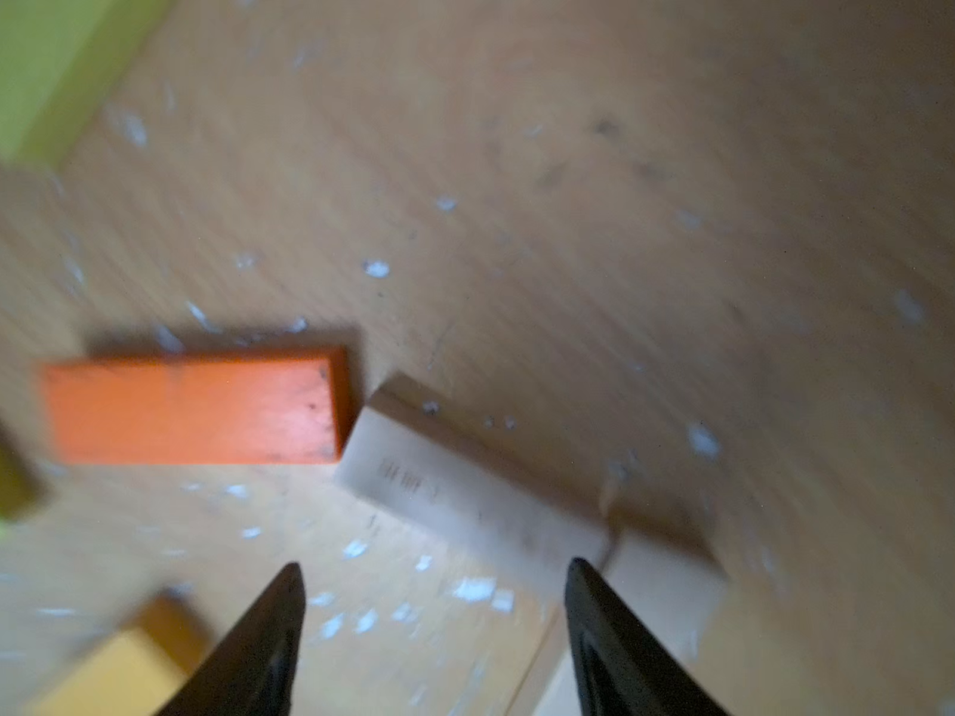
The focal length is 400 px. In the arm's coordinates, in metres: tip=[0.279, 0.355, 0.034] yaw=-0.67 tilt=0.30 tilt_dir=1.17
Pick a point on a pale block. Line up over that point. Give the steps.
Pale block: pixel (465, 496)
Spot straight below the gripper: (428, 541)
Gap right in the picture ~ 0.010 m
Gap up in the picture ~ 0.013 m
Picture right, in the arm's axes = (cos(yaw), sin(yaw)) = (cos(-0.67), sin(-0.67)) = (0.784, -0.621)
Picture up, in the arm's axes = (-sin(yaw), cos(yaw)) = (0.621, 0.784)
Move = gap right * picture right + gap up * picture up = 0.010 * (0.784, -0.621) + 0.013 * (0.621, 0.784) = (0.016, 0.004) m
Goal = tip + move = (0.279, 0.355) + (0.016, 0.004) = (0.295, 0.359) m
Distance to move = sqrt(0.016**2 + 0.004**2) = 0.016 m
Lined up before moving (within 0.02 m)? 0.016 < 0.02, so yes
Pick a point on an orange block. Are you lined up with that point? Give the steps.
Orange block: pixel (195, 412)
Spot straight below the gripper: (428, 541)
Gap right in the picture ~ -0.062 m
Gap up in the picture ~ 0.034 m
Picture right, in the arm's axes = (cos(yaw), sin(yaw)) = (cos(-0.67), sin(-0.67)) = (0.784, -0.621)
Picture up, in the arm's axes = (-sin(yaw), cos(yaw)) = (0.621, 0.784)
Move = gap right * picture right + gap up * picture up = -0.062 * (0.784, -0.621) + 0.034 * (0.621, 0.784) = (-0.027, 0.065) m
Goal = tip + move = (0.279, 0.355) + (-0.027, 0.065) = (0.252, 0.420) m
Distance to move = sqrt((-0.027)**2 + 0.065**2) = 0.070 m
Lined up (within 0.02 m)? 0.070 >= 0.02, so no
